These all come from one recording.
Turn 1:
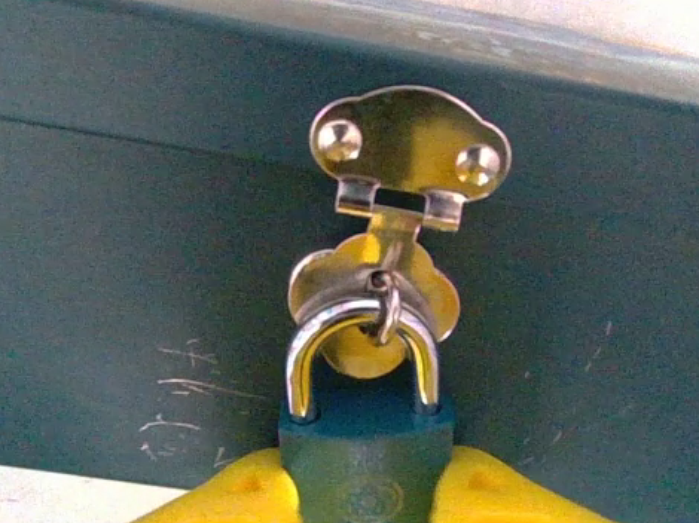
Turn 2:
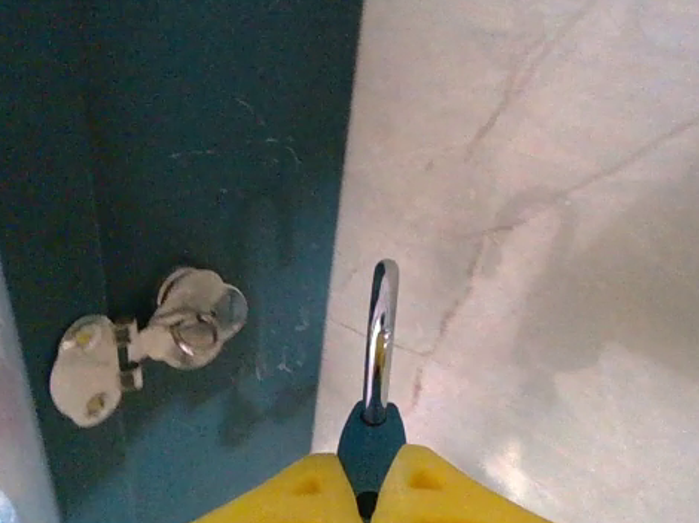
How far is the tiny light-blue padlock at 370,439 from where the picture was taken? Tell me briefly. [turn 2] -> 93 mm from the camera.
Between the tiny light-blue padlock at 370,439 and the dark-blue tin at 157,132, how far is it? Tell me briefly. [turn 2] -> The distance is about 59 mm.
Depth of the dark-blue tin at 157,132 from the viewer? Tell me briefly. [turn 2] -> Roughly 92 mm from the viewpoint.
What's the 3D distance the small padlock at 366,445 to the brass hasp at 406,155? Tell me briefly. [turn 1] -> Looks like 42 mm.
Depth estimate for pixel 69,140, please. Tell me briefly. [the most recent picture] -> 82 mm from the camera.
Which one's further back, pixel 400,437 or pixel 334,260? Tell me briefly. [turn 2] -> Pixel 334,260 is farther.
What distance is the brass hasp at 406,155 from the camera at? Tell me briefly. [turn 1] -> It's roughly 78 mm from the lens.
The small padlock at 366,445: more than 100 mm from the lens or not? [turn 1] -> nope
